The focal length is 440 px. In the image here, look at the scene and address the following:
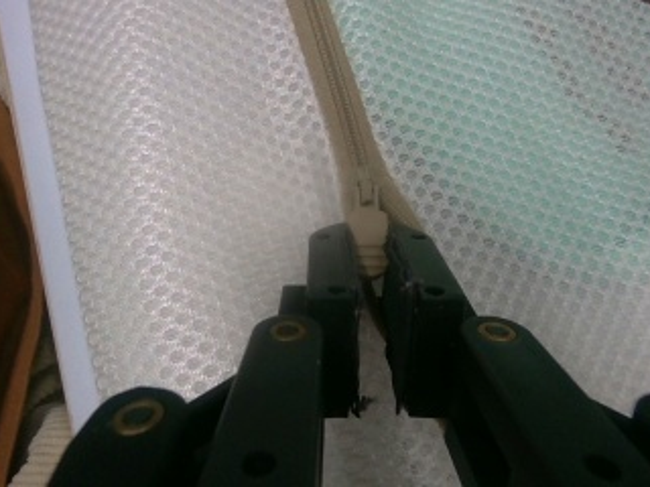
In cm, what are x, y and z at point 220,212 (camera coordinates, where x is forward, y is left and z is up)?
(13.4, 3.2, 1.0)

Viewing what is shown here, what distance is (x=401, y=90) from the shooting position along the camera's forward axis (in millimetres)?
141

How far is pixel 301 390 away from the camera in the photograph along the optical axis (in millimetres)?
58

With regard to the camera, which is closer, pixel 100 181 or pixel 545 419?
pixel 545 419

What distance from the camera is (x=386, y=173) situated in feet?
0.363

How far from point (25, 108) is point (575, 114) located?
17.5 cm

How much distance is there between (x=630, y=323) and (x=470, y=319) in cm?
9.2

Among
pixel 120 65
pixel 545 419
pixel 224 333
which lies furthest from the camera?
pixel 120 65

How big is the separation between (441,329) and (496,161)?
0.085 m

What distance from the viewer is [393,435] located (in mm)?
95

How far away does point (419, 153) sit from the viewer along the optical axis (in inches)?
5.44

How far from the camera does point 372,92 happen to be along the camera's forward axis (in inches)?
5.25

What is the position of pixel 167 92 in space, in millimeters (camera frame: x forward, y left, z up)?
(137, 49, 47)

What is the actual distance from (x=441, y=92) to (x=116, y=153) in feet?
0.339

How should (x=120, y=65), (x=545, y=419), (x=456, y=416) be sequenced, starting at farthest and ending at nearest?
(x=120, y=65) > (x=456, y=416) > (x=545, y=419)

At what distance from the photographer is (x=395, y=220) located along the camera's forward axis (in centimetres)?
10.1

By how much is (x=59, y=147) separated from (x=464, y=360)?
130 mm

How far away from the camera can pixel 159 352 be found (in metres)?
0.125

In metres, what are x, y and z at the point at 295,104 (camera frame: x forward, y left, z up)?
(0.126, 0.008, 0.040)

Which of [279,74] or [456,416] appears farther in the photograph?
[279,74]

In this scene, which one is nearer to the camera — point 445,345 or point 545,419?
point 545,419

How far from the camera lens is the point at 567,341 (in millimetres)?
134

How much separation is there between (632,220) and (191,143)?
0.141m
